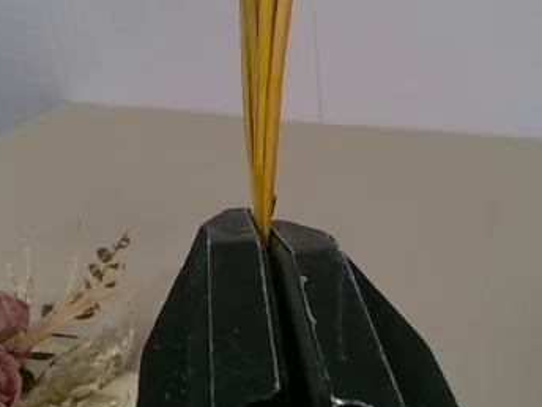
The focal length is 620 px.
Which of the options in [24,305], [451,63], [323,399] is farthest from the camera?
[451,63]

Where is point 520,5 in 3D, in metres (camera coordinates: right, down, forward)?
(0.216, -0.172, 0.554)

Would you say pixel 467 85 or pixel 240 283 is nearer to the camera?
pixel 240 283

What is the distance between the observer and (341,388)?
0.205ft

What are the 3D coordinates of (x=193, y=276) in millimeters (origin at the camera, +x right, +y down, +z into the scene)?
(-9, 9, 76)

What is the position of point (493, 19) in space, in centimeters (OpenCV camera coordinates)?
(19.8, -16.5, 56.8)

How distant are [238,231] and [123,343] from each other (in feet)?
0.988

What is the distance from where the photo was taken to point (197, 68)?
74.5 cm

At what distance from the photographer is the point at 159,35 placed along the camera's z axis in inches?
29.44

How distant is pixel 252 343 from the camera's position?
6.5 cm

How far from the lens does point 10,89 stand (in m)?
0.900

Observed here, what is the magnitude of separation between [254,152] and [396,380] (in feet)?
0.107

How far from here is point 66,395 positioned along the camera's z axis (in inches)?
12.72

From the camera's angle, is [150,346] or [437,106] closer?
[150,346]

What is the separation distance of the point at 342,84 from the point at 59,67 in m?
0.418

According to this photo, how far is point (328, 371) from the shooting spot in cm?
6.4

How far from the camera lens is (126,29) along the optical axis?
76.5cm

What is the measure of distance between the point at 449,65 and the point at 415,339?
575mm

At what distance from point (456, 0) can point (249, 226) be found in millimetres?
554

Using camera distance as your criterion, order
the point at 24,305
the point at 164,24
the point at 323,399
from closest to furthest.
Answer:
the point at 323,399
the point at 24,305
the point at 164,24

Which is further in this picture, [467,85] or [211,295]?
[467,85]

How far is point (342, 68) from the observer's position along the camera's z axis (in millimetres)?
656
